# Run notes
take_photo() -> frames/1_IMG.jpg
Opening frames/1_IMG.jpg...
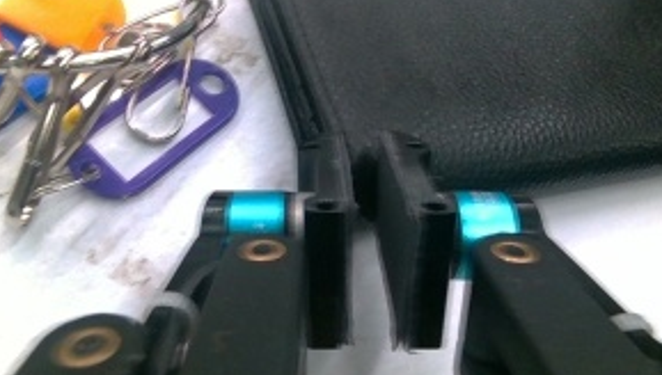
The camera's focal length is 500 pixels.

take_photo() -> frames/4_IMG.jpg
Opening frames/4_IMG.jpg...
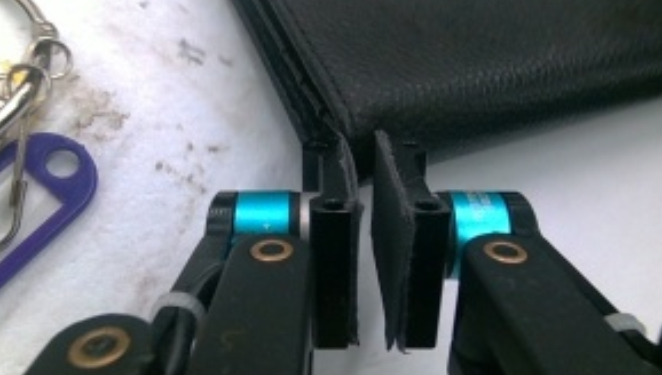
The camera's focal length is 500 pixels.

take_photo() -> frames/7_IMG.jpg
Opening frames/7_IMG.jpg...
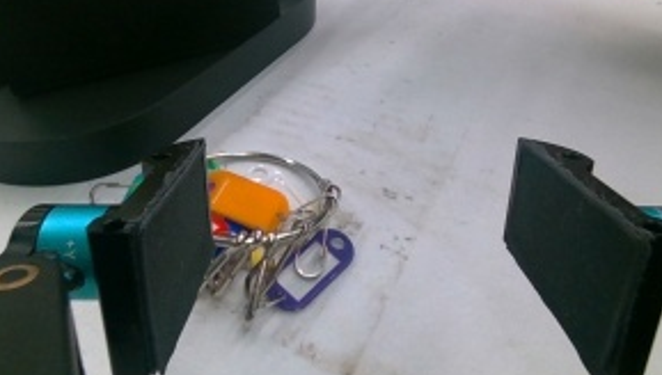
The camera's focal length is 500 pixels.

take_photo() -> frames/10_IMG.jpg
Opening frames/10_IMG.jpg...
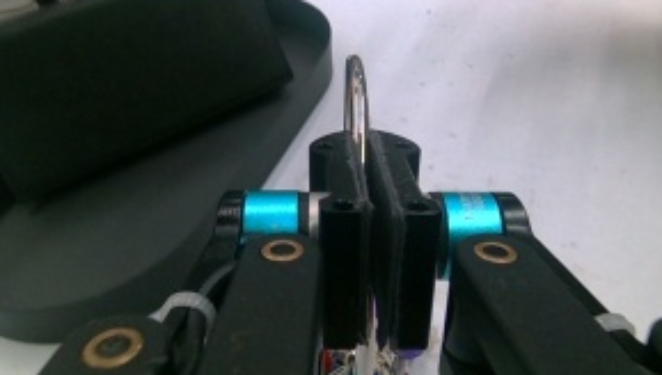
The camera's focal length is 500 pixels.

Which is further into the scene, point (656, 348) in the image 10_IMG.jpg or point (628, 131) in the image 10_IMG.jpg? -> Point (628, 131) in the image 10_IMG.jpg
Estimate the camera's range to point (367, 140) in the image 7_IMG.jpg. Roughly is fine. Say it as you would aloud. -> Twenty-nine centimetres
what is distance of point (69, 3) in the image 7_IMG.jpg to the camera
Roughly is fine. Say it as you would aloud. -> Thirty-one centimetres
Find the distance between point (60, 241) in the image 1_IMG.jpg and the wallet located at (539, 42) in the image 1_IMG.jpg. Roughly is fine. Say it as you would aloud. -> Fourteen centimetres
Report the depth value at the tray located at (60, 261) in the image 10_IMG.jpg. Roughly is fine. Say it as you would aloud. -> Twenty-six centimetres
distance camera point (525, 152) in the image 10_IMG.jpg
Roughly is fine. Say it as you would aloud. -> Thirty centimetres
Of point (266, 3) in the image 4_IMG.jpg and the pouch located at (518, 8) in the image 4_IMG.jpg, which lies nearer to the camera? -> Point (266, 3) in the image 4_IMG.jpg
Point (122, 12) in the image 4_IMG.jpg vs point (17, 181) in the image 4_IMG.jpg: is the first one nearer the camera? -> No
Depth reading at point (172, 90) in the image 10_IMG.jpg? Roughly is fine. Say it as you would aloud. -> Thirty-one centimetres
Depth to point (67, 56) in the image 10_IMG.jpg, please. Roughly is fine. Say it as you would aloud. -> Twenty-seven centimetres
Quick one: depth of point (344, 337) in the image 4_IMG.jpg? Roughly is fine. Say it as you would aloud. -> Eight centimetres
